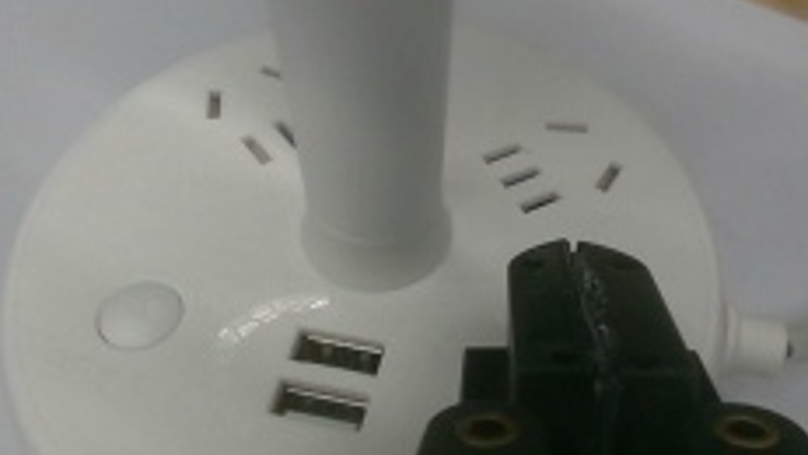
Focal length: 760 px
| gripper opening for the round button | 12 millimetres |
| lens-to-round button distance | 114 millimetres |
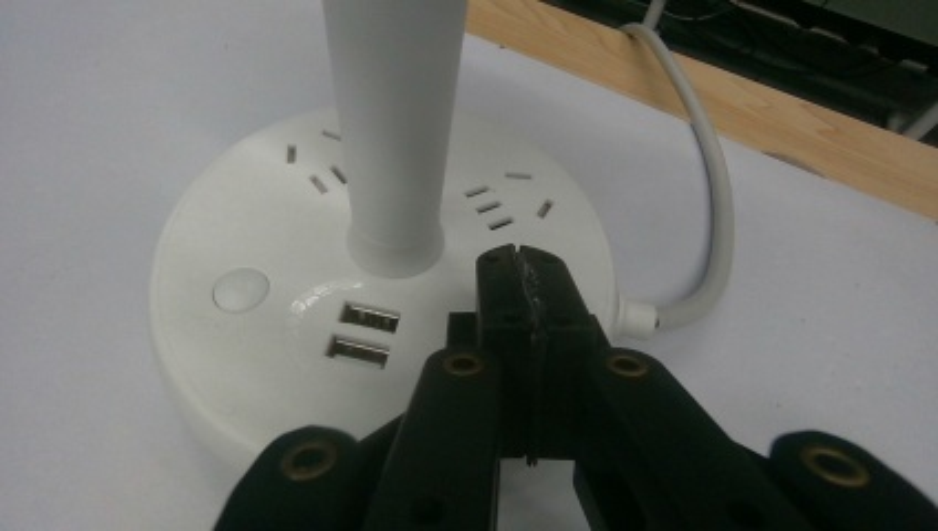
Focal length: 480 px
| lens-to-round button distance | 110 millimetres |
